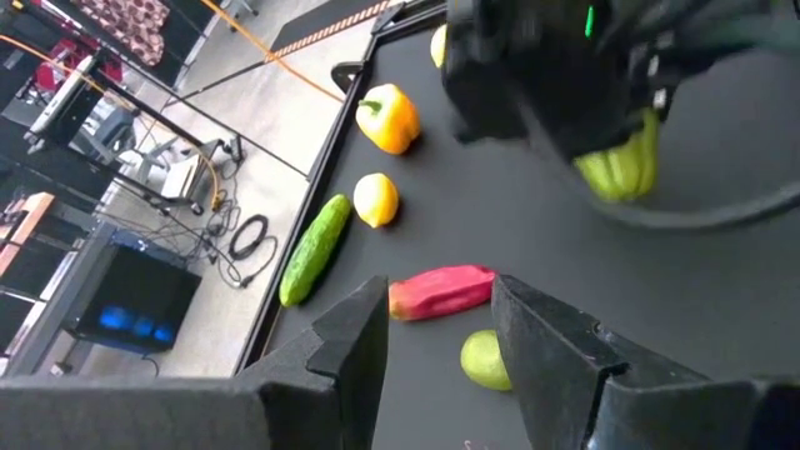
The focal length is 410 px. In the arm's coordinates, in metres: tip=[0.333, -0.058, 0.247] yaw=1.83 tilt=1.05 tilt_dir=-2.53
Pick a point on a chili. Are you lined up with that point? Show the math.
Chili: at (440, 290)
Spot straight below the gripper: (600, 428)
Offset right in the picture ≈ -0.108 m
Offset up in the picture ≈ 0.126 m
Picture right, in the arm's axes = (cos(yaw), sin(yaw)) = (cos(1.83), sin(1.83)) = (-0.256, 0.967)
Picture up, in the arm's axes = (-sin(yaw), cos(yaw)) = (-0.967, -0.256)
Move = offset right * picture right + offset up * picture up = -0.108 * (-0.256, 0.967) + 0.126 * (-0.967, -0.256) = (-0.094, -0.137) m
Target = tip + move = (0.333, -0.058) + (-0.094, -0.137) = (0.239, -0.195) m
Distance to move = sqrt((-0.094)^2 + (-0.137)^2) = 0.166 m
Lined up (within 0.02 m)? 0.166 >= 0.02, so no
